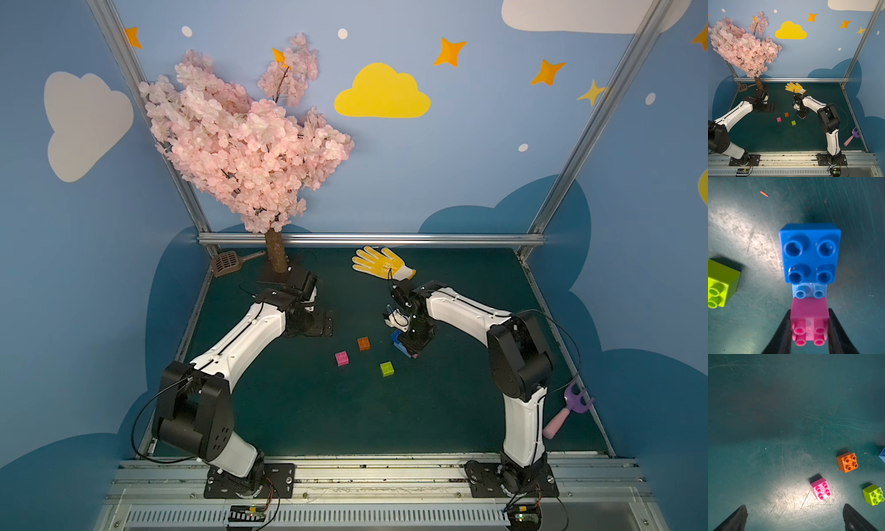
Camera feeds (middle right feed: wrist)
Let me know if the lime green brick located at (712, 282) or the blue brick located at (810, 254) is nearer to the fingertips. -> blue brick
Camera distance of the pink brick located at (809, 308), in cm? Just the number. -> 8.0
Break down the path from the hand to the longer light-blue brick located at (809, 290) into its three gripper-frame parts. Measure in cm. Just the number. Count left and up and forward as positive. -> 0.3, 3.0, 0.4
